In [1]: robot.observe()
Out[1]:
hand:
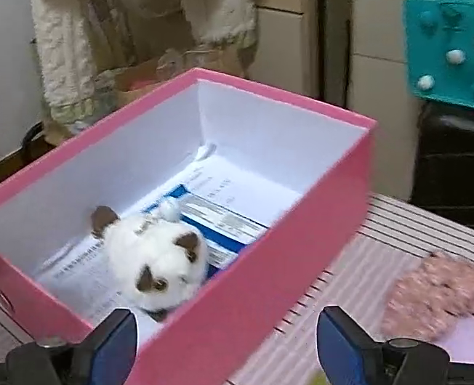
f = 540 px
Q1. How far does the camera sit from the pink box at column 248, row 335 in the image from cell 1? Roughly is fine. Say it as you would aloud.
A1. Three hundred eighty-two millimetres.

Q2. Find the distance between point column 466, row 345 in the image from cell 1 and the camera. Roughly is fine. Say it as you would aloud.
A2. Three hundred forty-five millimetres.

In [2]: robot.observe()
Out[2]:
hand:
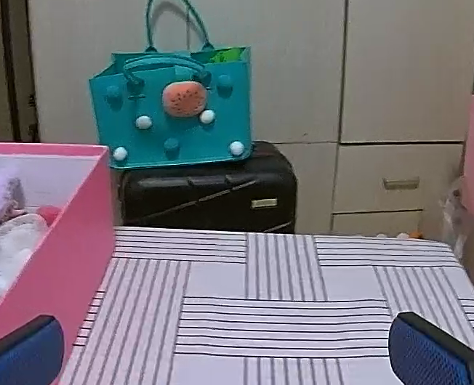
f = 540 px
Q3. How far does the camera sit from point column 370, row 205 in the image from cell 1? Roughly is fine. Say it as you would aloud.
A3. Five hundred thirty-two millimetres.

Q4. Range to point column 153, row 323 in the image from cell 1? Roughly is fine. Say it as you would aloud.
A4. Four hundred twenty-three millimetres.

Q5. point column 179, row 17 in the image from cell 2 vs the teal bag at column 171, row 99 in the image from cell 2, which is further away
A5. Point column 179, row 17 in the image from cell 2.

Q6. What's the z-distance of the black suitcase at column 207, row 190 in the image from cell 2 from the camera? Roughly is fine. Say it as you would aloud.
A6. One thousand fifty-six millimetres.

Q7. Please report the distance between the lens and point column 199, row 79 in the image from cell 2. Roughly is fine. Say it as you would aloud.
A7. Nine hundred ninety-nine millimetres.

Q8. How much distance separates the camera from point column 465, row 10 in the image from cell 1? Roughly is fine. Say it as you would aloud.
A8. Eight hundred sixteen millimetres.

